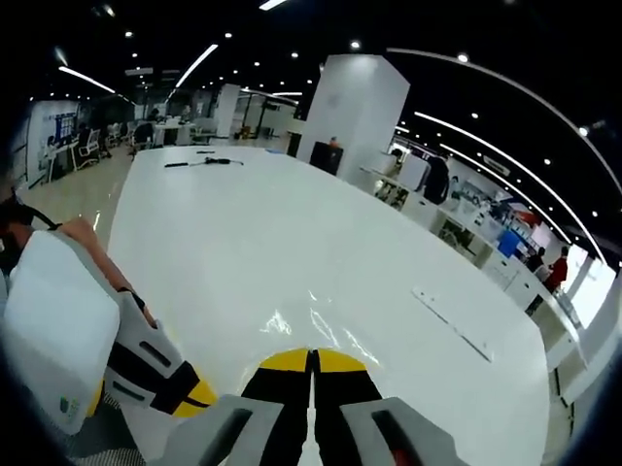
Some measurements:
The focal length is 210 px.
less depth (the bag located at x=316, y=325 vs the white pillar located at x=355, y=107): The bag
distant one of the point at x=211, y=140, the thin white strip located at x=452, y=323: The point at x=211, y=140
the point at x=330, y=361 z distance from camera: 0.08 metres
